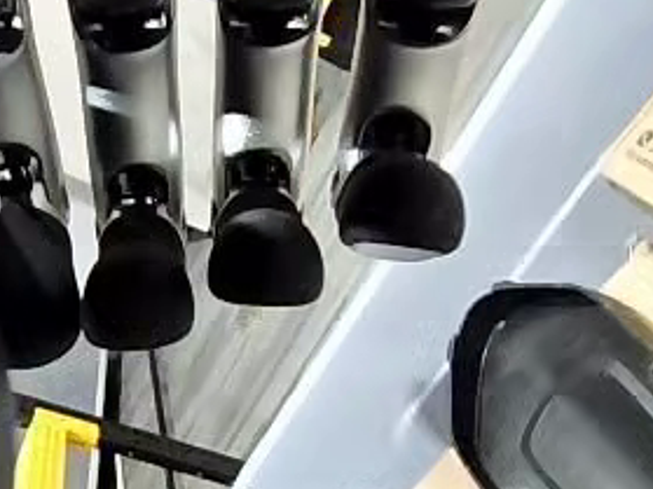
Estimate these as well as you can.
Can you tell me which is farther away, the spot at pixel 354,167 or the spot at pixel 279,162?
the spot at pixel 279,162

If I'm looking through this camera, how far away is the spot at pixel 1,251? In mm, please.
95 mm

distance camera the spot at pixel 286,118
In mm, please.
161 mm

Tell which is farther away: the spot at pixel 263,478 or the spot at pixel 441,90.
the spot at pixel 263,478

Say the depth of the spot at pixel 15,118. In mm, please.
122 mm

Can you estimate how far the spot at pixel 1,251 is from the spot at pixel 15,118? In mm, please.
36 mm

